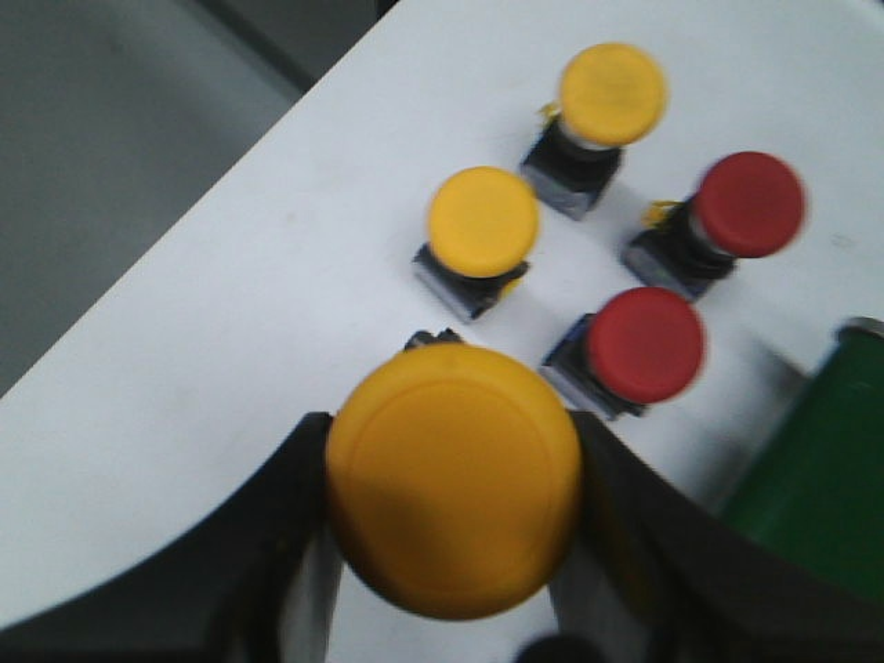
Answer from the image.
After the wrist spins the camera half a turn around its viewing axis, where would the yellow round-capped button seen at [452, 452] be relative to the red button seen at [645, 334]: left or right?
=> right
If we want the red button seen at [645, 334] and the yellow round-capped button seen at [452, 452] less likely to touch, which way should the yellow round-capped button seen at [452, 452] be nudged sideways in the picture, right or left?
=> left
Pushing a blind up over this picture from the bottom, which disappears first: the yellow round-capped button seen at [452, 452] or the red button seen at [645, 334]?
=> the yellow round-capped button
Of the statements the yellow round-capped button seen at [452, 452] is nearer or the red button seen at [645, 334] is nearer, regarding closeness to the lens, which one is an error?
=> the red button is nearer
